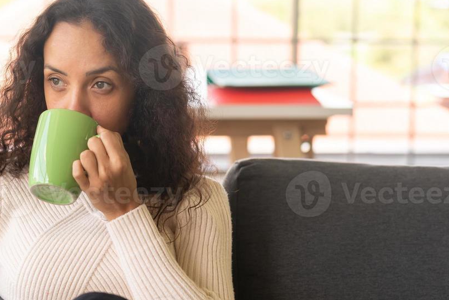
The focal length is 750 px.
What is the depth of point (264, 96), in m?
2.637
